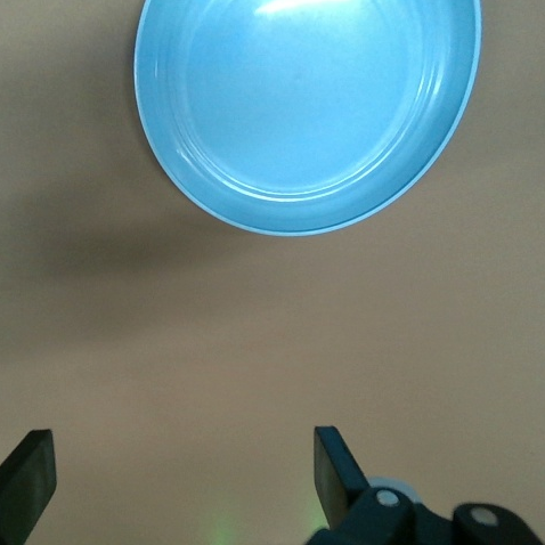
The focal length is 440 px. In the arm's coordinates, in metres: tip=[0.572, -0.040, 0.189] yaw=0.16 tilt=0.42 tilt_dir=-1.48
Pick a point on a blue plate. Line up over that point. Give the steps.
Blue plate: at (294, 112)
Where the gripper would land: (204, 221)
Error right in the picture: about 0.060 m
Error up in the picture: about 0.078 m
Picture right, in the arm's axes = (cos(yaw), sin(yaw)) = (cos(0.16), sin(0.16)) = (0.987, 0.159)
Picture up, in the arm's axes = (-sin(yaw), cos(yaw)) = (-0.159, 0.987)
Move = error right * picture right + error up * picture up = 0.060 * (0.987, 0.159) + 0.078 * (-0.159, 0.987) = (0.047, 0.087) m
Target = tip + move = (0.572, -0.040) + (0.047, 0.087) = (0.619, 0.047) m
Length of the move = sqrt(0.047^2 + 0.087^2) = 0.099 m
Lined up before the move (within 0.02 m)? 0.099 >= 0.02, so no
